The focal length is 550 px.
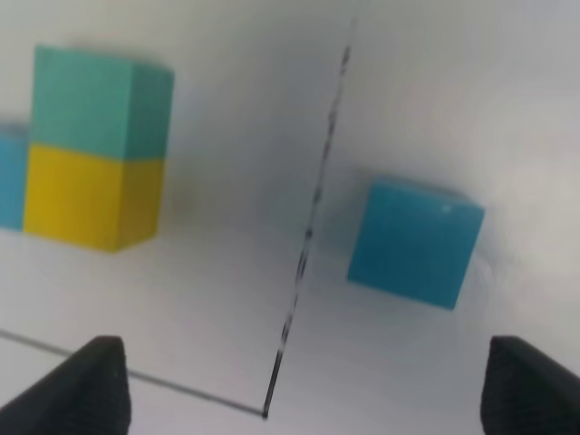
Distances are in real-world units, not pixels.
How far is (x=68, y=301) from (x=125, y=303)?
31 millimetres

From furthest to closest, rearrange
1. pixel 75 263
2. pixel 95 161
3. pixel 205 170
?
pixel 75 263
pixel 205 170
pixel 95 161

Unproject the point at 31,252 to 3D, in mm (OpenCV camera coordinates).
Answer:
(-131, 19, 284)

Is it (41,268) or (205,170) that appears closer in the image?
(205,170)

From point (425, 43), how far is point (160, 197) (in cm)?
13.4

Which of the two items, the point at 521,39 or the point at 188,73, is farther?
the point at 188,73

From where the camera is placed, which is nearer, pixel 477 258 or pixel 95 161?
pixel 95 161

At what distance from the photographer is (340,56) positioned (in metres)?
0.23

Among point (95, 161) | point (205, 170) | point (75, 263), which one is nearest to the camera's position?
point (95, 161)

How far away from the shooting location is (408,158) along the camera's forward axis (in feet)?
0.78

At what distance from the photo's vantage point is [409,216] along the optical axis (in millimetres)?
195

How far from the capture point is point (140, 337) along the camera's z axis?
11.11 inches

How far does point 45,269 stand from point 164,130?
105 millimetres

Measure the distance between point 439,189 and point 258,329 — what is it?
0.356 ft

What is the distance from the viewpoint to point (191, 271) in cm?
27.0

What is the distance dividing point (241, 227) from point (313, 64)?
0.08 m

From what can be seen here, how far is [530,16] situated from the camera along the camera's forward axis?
0.22 m

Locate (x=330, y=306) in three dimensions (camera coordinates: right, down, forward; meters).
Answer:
(0.019, 0.044, 0.259)

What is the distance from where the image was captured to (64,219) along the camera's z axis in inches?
8.45

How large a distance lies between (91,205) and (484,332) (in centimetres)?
17.5

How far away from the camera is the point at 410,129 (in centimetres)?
23.5

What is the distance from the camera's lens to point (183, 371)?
0.28 metres

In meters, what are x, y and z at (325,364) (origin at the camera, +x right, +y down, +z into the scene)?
(0.018, 0.072, 0.265)
